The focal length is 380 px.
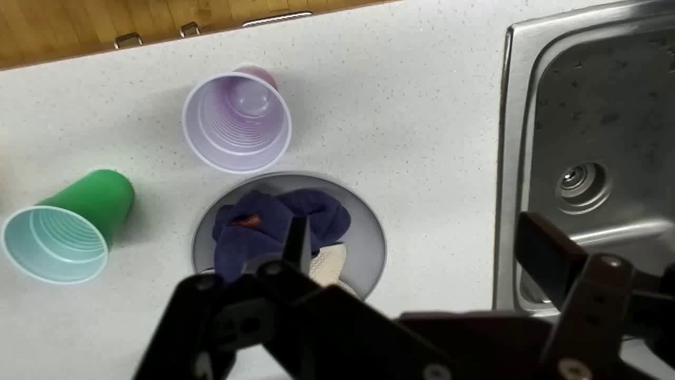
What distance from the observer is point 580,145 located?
0.658m

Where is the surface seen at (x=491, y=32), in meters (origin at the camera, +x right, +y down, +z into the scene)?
(0.169, -0.171, 0.432)

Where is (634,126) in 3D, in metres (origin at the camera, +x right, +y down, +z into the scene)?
(0.493, -0.098, 0.647)

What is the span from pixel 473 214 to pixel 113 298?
0.526 metres

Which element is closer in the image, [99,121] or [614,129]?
[99,121]

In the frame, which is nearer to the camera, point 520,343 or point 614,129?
point 520,343

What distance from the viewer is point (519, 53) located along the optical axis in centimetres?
44.4

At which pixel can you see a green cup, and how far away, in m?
[103, 200], 0.404 m

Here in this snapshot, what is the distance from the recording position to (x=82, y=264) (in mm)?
406

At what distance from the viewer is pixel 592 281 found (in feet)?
0.320

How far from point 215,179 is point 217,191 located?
1.6cm

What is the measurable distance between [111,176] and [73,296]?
21.8 cm

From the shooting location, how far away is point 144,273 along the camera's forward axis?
534mm

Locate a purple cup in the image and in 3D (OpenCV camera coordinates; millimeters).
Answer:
(237,124), at (-114, -66, 421)

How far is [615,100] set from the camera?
0.621 metres

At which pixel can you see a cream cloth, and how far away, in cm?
[329,264], 51.7 cm

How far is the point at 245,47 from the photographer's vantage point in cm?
41.3

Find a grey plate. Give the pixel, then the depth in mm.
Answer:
(366, 226), 525 mm

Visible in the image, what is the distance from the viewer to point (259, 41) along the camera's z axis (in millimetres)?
412

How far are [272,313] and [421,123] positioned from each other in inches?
15.82

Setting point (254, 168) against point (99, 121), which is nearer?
point (254, 168)
